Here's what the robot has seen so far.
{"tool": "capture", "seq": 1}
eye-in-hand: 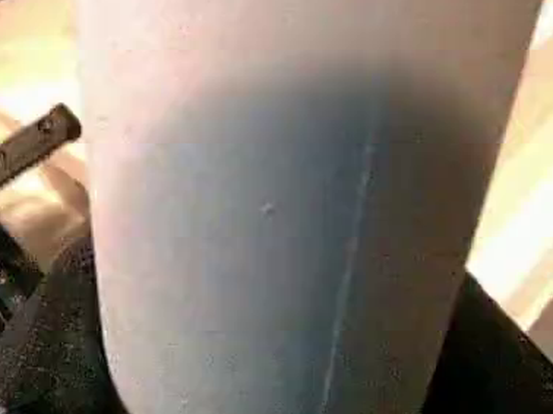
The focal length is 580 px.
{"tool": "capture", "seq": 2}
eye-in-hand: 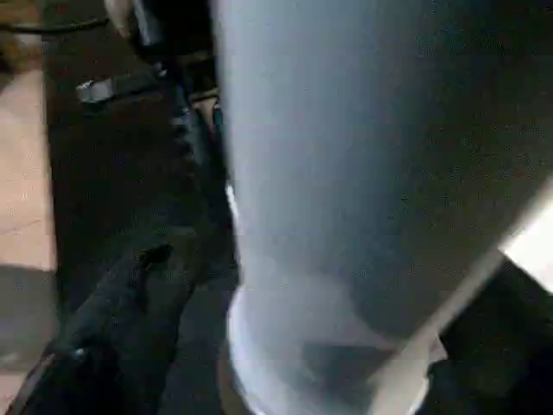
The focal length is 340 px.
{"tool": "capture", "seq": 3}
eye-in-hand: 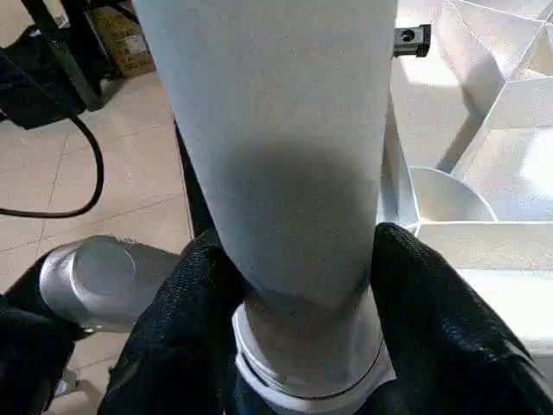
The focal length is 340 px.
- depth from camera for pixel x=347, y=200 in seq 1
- The depth of pixel x=347, y=200 in seq 1 is 5.0 cm.
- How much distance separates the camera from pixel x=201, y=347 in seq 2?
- Looking through the camera, pixel x=201, y=347 in seq 2 is about 21.7 cm away.
